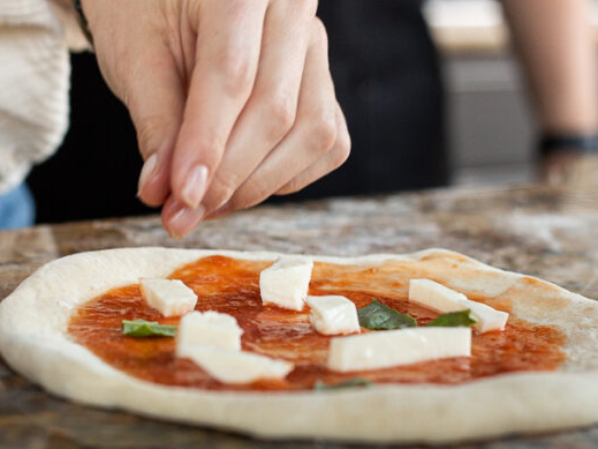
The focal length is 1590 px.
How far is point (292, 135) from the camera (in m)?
0.731
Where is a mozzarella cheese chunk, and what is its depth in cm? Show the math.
Pixel: (396, 348)
Opposite edges: (327, 358), (471, 337)
Apparent size = sqrt((471 - 327)^2 + (358 - 337)^2) = 146 px
Actual size ≈ 5.6 cm
Distance = focal length * actual size / apparent size = 1590 * 5.6 / 146 = 61.0 cm
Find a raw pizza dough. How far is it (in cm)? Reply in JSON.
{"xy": [347, 413], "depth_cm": 55.8}
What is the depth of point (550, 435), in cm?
57.0
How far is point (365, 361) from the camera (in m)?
0.609
